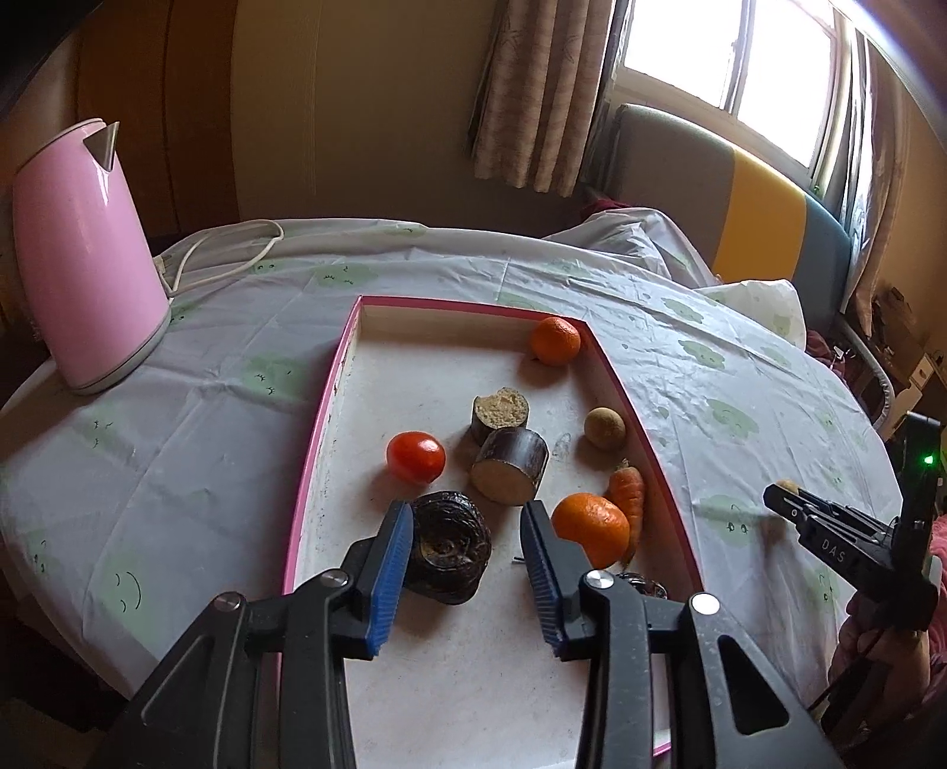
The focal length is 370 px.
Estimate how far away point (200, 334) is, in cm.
25.9
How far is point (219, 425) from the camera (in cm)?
19.9
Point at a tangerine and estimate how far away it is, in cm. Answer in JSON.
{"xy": [586, 519], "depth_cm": 15.6}
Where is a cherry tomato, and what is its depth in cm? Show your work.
Location: (415, 458)
Edge pixels: (386, 457), (445, 457)
Apparent size = 445 − 386 = 59 px
Real size ≈ 3.0 cm
Depth = focal length × real size ÷ apparent size = 370 × 3.0 ÷ 59 = 18.8 cm
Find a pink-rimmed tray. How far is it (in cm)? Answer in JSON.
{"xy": [465, 684], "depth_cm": 12.4}
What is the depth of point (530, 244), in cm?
41.9
